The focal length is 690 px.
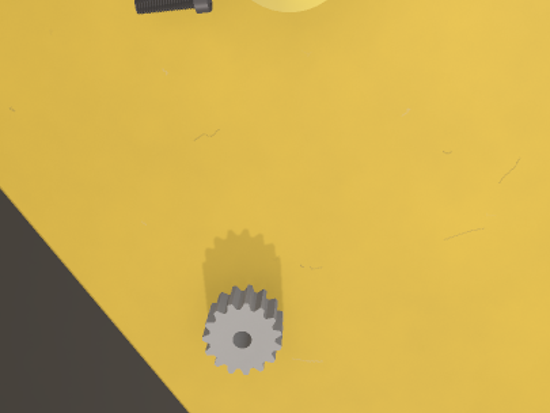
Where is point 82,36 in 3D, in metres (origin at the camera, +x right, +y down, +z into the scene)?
(-0.092, -0.082, 0.333)

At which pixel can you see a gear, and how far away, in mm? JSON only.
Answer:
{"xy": [247, 318], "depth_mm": 351}

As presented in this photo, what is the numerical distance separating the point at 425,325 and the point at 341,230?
2.82 inches

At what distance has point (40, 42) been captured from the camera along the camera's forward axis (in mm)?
335

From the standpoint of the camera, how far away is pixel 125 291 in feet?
1.23

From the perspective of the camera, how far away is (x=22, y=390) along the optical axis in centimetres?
129.8

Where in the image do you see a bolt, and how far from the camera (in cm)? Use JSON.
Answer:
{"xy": [177, 2], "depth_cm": 31.7}

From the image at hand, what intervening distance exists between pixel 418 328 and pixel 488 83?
0.14 metres

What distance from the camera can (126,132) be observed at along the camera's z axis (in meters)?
0.35

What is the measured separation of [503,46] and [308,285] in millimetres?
157

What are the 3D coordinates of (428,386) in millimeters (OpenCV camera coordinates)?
(86, 100, 383)

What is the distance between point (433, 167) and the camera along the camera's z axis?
1.130ft

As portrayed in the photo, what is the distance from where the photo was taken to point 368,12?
1.058ft

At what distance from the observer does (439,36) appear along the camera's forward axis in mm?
324

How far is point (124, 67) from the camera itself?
337mm
